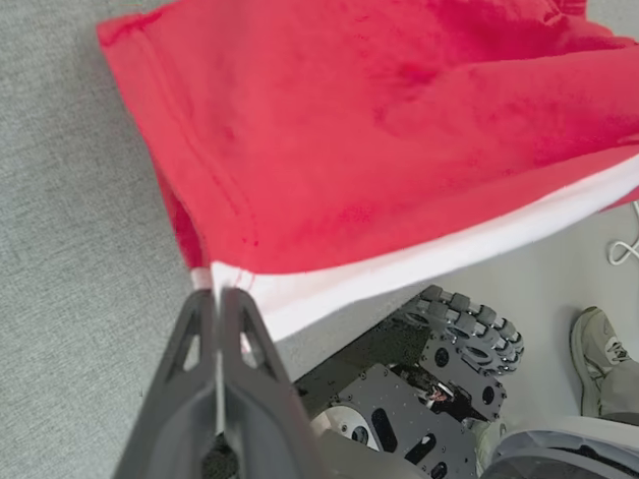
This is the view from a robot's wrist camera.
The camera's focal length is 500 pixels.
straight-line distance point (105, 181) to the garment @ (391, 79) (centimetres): 14.6
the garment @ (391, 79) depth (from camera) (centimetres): 25.3
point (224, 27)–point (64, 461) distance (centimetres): 19.2
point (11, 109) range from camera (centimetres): 16.8
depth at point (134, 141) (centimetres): 19.4
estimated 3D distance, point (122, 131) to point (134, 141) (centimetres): 0.6
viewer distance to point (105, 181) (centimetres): 18.8
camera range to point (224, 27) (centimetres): 20.8
